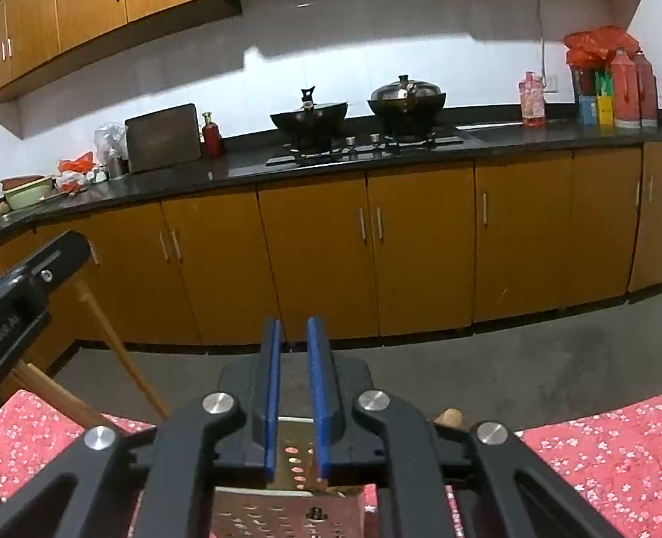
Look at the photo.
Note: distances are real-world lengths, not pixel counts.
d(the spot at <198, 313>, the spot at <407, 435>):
5 ft.
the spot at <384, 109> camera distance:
5 ft.
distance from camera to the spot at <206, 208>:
4 ft.
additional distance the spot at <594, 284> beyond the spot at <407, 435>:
4 ft.
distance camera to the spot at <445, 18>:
5 ft.
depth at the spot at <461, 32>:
5 ft.
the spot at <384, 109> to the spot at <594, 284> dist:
4 ft.
